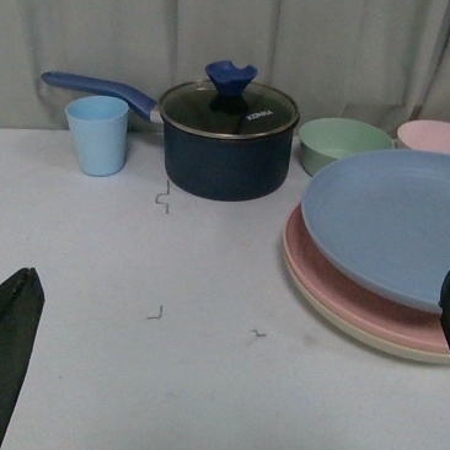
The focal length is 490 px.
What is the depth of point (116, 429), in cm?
33.9
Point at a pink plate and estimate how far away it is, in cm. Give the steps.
Position in the image: (403, 331)
Endpoints: (283, 238), (439, 362)
Apparent size = sqrt((439 - 283)^2 + (362 - 238)^2) = 199 px
Physical size: about 15.7 cm
Distance = focal length * physical size / apparent size = 490 * 15.7 / 199 = 38.7 cm
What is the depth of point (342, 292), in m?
0.413
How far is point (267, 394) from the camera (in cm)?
36.3
